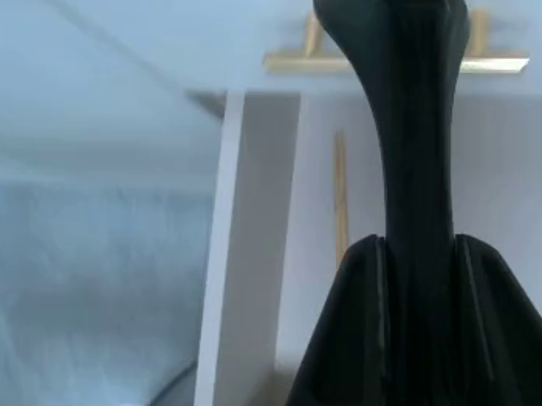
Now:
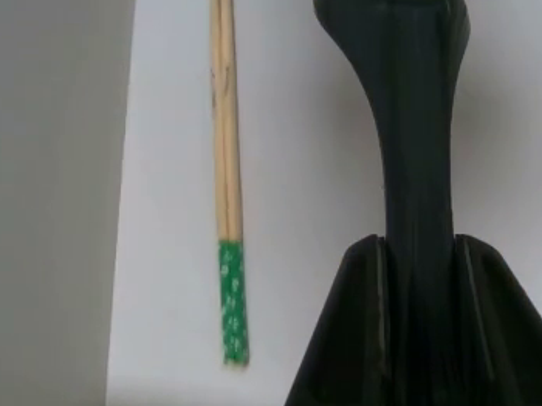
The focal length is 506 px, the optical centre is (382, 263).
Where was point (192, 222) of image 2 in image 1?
[325, 267]
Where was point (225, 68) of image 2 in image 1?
[343, 189]
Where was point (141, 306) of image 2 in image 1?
[296, 312]
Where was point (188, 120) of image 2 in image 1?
[323, 214]
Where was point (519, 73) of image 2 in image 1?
[493, 189]
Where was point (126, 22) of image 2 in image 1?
[294, 167]
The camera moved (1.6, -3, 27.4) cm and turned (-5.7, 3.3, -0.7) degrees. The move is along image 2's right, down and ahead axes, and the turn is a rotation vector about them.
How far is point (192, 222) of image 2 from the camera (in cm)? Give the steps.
Match in image 1: (325, 267)
Lens distortion: small
With the camera's turn undone = (325, 267) rotated by (5.7, -3.3, 0.7) degrees = (295, 215)
Shift in x = 295 − 192 = 103 px
Pixels from centre = 295 − 382 = -87 px
Depth = (focal length × move right − pixels from centre × move ahead) ÷ shift = (506 × 1.6 − (-87) × 27.4) ÷ 103 = (809.6 − (-2383.8)) ÷ 103 = 3193.4 ÷ 103 = 31.0 cm
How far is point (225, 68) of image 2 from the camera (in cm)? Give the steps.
Match in image 1: (343, 189)
Lens distortion: small
With the camera's turn undone = (343, 189) rotated by (5.7, -3.3, 0.7) degrees = (314, 135)
Shift in x = 314 − 225 = 89 px
Pixels from centre = 314 − 382 = -68 px
Depth = (focal length × move right − pixels from centre × move ahead) ÷ shift = (506 × 1.6 − (-68) × 27.4) ÷ 89 = (809.6 − (-1863.2)) ÷ 89 = 2672.8 ÷ 89 = 30.0 cm
